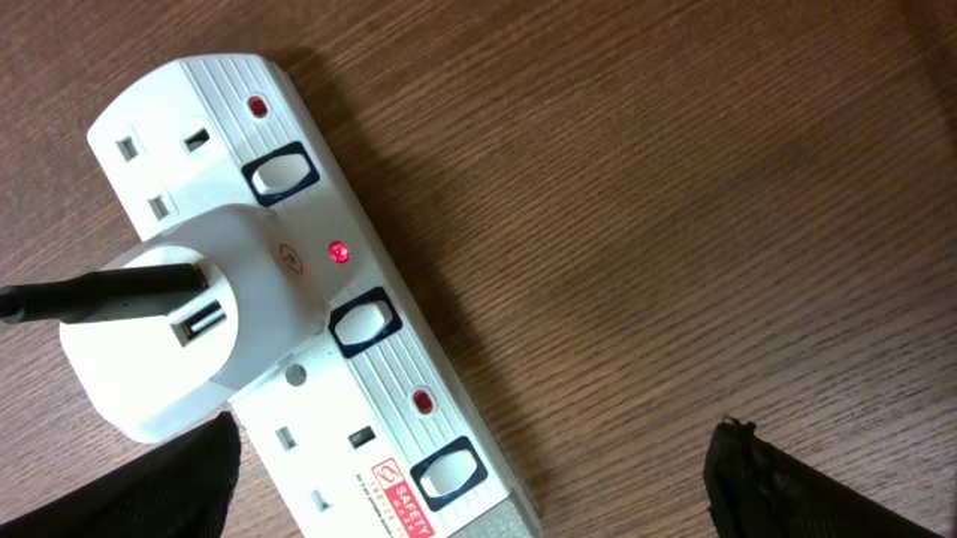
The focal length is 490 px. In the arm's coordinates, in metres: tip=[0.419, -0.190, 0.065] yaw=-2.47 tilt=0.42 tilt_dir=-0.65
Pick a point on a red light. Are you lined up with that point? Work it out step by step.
Red light: at (337, 247)
Spot straight below the gripper: (498, 364)
Offset right in the image: about -0.049 m
Offset up in the image: about 0.040 m
Image right, in the arm's axes = (cos(yaw), sin(yaw)) = (cos(-2.47), sin(-2.47)) = (-0.783, -0.622)
Image up, in the arm's axes = (-sin(yaw), cos(yaw)) = (0.622, -0.783)
Move = offset right * image right + offset up * image up = -0.049 * (-0.783, -0.622) + 0.040 * (0.622, -0.783) = (0.063, -0.001) m
Goal = tip + move = (0.419, -0.190) + (0.063, -0.001) = (0.482, -0.191) m
Length of the move = sqrt(0.063^2 + (-0.001)^2) = 0.063 m
Lined up (within 0.02 m)? 0.063 >= 0.02, so no
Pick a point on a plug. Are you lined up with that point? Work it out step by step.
Plug: at (165, 366)
Spot straight below the gripper: (498, 364)
Offset right in the image: about -0.081 m
Offset up in the image: about 0.009 m
Image right, in the arm's axes = (cos(yaw), sin(yaw)) = (cos(-2.47), sin(-2.47)) = (-0.783, -0.622)
Image up, in the arm's axes = (-sin(yaw), cos(yaw)) = (0.622, -0.783)
Move = offset right * image right + offset up * image up = -0.081 * (-0.783, -0.622) + 0.009 * (0.622, -0.783) = (0.069, 0.043) m
Goal = tip + move = (0.419, -0.190) + (0.069, 0.043) = (0.488, -0.147) m
Length of the move = sqrt(0.069^2 + 0.043^2) = 0.081 m
Lined up (within 0.02 m)? 0.081 >= 0.02, so no
